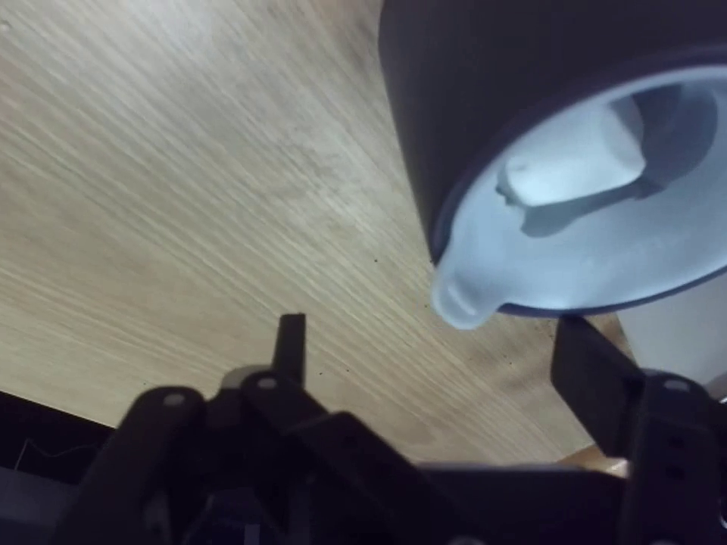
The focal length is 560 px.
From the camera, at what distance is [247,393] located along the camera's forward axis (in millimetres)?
114

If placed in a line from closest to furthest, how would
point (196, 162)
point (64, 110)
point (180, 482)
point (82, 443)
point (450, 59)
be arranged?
point (180, 482), point (450, 59), point (64, 110), point (196, 162), point (82, 443)

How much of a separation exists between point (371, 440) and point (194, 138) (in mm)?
149

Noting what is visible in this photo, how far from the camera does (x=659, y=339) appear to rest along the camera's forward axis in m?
0.246

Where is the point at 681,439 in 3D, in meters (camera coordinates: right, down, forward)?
(0.054, 0.028, 0.097)

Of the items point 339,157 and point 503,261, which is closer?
point 503,261

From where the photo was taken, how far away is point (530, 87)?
112 mm

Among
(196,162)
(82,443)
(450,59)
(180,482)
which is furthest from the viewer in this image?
(82,443)

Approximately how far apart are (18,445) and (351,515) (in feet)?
9.756

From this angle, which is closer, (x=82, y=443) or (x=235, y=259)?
(x=235, y=259)

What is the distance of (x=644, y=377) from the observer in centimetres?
13.1

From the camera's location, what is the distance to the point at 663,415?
10.7 cm

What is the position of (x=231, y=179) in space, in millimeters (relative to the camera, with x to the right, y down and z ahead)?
(-53, -38, 221)

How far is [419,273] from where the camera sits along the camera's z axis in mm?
284

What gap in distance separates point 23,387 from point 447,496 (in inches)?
14.70

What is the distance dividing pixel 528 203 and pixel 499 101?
0.040 metres

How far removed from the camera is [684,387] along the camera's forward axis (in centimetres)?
12.3

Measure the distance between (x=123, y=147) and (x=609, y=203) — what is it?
16.7cm

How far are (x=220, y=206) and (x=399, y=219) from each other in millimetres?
78

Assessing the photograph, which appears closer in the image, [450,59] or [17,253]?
[450,59]

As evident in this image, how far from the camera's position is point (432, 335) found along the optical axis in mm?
337

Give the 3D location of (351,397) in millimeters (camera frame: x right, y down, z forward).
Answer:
(-9, 91, 403)

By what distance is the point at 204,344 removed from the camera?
1.079 ft
